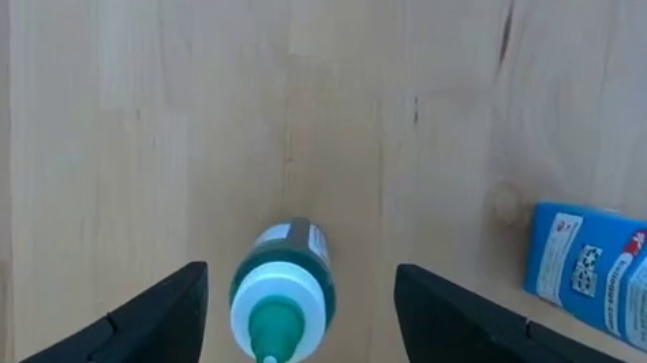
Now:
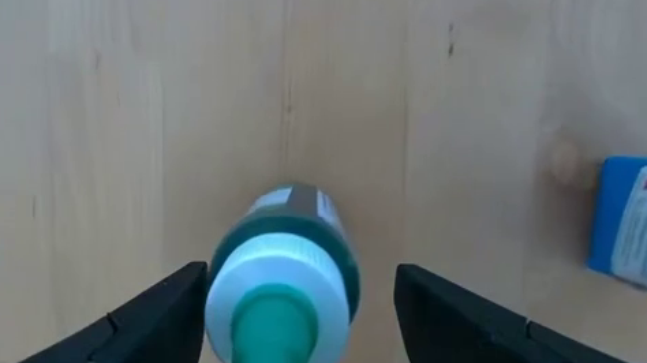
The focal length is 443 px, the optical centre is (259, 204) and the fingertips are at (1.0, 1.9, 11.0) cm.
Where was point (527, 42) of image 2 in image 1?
[475, 113]
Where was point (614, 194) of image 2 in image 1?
[541, 232]
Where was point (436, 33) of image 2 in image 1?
[404, 103]
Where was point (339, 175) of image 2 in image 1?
[328, 210]
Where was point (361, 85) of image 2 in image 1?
[346, 142]
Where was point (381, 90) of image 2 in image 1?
[362, 147]
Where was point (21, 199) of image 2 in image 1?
[70, 224]
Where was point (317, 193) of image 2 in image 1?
[310, 225]
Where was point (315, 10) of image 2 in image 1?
[311, 83]
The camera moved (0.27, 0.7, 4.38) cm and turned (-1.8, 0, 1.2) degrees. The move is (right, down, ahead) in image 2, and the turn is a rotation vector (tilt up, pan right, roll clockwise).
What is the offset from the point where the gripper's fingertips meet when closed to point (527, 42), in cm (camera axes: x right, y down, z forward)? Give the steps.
Match in image 1: (475, 113)
Lens distortion: small
With the camera's turn undone = (475, 113) rotated by (1.8, 0, -1.2) degrees = (474, 94)
Parallax in x = 474 − 527 = -53 px
Pixels from centre = 474 − 259 = 215 px
Depth = (focal length × move right − pixels from centre × move ahead) / parallax = (443 × 0.27 − 215 × 4.38) / (-53) = (119.61 − 941.7) / (-53) = -822.09 / (-53) = 15.5 cm
Right of the camera = (x − centre x) × depth / focal length = (527 − 259) × 15.5 / 443 = 9.4 cm
Down from the camera = (y − centre y) × depth / focal length = (42 − 204) × 15.5 / 443 = -5.7 cm
Offset = (right, down, depth) − fingertips = (9.4, -5.7, 15.5) − (1.0, 1.9, 11.0) = (8.4, -7.6, 4.5) cm
Would the fingertips close on that exact spot? no
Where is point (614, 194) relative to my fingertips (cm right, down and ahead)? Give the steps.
Match in image 1: (541, 232)
Lens distortion: small
With the camera's turn undone = (541, 232) rotated by (1.8, 0, -1.2) degrees = (541, 212)
Parallax in x = 541 − 614 = -73 px
Pixels from centre = 541 − 259 = 282 px
Depth = (focal length × move right − pixels from centre × move ahead) / parallax = (443 × 0.27 − 282 × 4.38) / (-73) = (119.61 − 1235.16) / (-73) = -1115.55 / (-73) = 15.3 cm
Right of the camera ≈ 12.5 cm
Down from the camera ≈ -0.4 cm
Offset = (right, down, depth) − fingertips = (12.5, -0.4, 15.3) − (1.0, 1.9, 11.0) = (11.5, -2.3, 4.3) cm
Would the fingertips close on that exact spot? no
